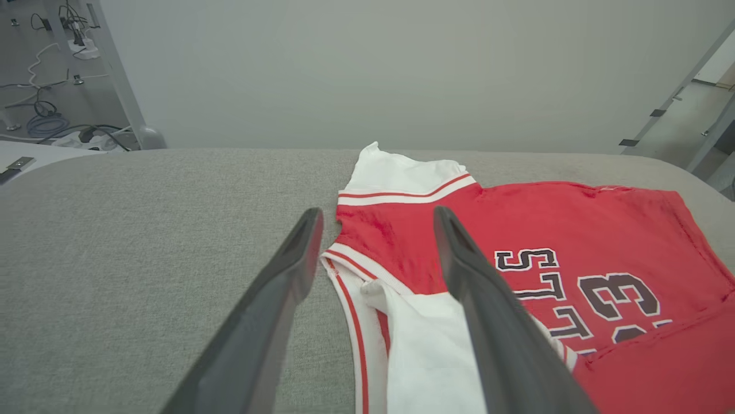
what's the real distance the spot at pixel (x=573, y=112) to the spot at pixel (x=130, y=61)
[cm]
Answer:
90.9 cm.
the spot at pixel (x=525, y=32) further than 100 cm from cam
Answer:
Nope.
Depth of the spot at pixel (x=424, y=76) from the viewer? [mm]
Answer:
539 mm.
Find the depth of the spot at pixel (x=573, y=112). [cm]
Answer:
64.7 cm.
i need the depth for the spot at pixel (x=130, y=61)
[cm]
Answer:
45.5 cm.
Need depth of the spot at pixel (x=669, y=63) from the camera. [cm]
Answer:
58.2 cm.
